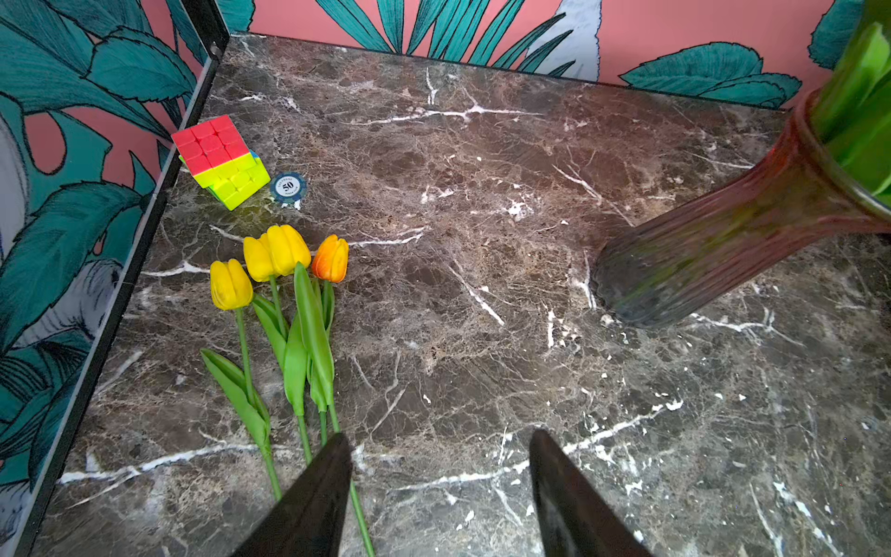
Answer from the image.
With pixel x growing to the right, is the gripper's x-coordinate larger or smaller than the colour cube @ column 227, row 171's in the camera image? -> Larger
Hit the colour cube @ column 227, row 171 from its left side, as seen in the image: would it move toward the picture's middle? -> Yes
